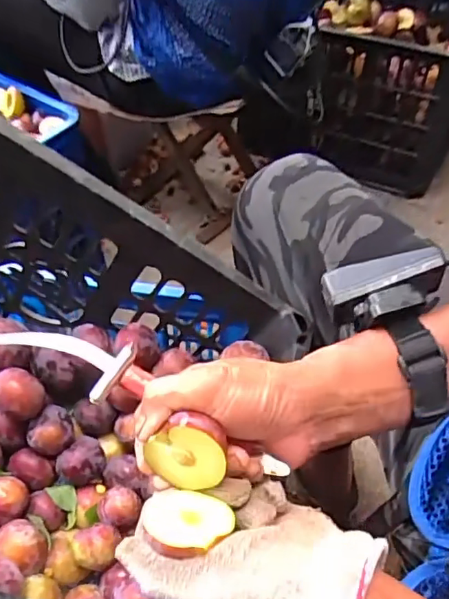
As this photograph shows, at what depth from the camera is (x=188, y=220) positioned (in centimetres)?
131.5

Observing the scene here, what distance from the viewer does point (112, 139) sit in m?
1.409

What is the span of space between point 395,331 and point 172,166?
1136 mm

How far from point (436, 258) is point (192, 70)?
0.773m

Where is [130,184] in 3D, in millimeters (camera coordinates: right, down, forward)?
(-238, -248, 1373)

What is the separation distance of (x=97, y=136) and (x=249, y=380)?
1.193m

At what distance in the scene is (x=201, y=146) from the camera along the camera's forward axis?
4.796 ft

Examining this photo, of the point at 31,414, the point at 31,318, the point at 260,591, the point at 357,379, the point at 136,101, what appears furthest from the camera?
the point at 136,101

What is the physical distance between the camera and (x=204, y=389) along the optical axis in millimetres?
291

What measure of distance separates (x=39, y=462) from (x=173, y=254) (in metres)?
0.258

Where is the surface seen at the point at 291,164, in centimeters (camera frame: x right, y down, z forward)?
(5.9, -11.1, 54.0)

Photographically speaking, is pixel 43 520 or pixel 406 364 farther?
pixel 43 520

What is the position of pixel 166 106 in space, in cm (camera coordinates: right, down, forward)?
(-11.5, -31.9, 107.2)

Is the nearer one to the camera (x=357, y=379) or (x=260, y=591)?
(x=260, y=591)

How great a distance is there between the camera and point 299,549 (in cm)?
25.8

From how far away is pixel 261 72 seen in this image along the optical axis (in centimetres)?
107.4

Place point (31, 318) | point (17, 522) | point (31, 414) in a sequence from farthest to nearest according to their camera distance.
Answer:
point (31, 318), point (31, 414), point (17, 522)

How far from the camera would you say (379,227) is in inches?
19.94

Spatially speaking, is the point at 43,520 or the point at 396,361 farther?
the point at 43,520

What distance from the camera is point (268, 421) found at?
11.51 inches

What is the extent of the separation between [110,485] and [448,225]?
1.076 metres

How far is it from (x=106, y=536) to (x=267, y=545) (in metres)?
0.259

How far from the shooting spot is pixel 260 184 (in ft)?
1.758
